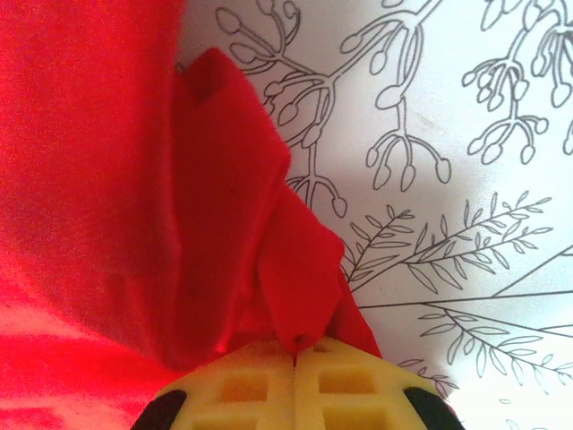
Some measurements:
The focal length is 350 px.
What is the depth value of the spot at <293, 287>?
A) 0.079 m B) 0.040 m
A
What is the depth value of the spot at <135, 98>?
A) 0.077 m B) 0.037 m
A
What is the depth value of the spot at <312, 33>?
A) 0.071 m B) 0.131 m
A
What is the depth value of the spot at <223, 165>?
A) 0.080 m B) 0.037 m
A
What is the depth value of the spot at <113, 115>?
A) 0.078 m B) 0.123 m
A
What is the depth value of the spot at <43, 50>?
A) 0.045 m B) 0.076 m C) 0.129 m
B
I'd like the distance from the camera to the spot at <218, 300>.
A) 0.086 m B) 0.048 m
A
